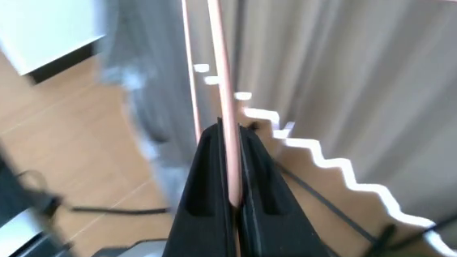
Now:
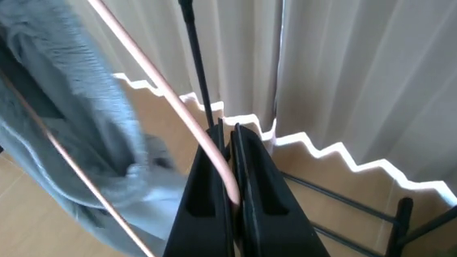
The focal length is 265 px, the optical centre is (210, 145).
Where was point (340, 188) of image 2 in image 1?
[333, 198]
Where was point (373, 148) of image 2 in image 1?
[373, 171]
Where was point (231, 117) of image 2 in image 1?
[254, 109]
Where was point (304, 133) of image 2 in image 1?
[314, 140]
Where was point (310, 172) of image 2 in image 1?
[310, 177]
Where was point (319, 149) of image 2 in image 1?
[325, 158]
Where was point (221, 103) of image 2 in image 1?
[250, 94]
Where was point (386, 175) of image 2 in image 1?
[380, 201]
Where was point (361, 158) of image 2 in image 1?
[361, 177]
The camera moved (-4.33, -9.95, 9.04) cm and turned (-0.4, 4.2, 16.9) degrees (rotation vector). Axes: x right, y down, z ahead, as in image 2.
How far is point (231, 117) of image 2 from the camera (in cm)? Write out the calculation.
In image 1: (254, 109)
Lens distortion: small
Without the rotation = (254, 109) rotated by (0.4, -4.2, -16.9) degrees = (222, 99)
Parallax in y = 99 - 117 = -18 px
Pixels from centre = 99 - 145 = -46 px
Depth = (focal length * move down - pixels from centre * move ahead) / parallax = (265 * (-9.95) - (-46) * 9.04) / (-18) = (-2636.75 - (-415.84)) / (-18) = -2220.91 / (-18) = 123.4 cm
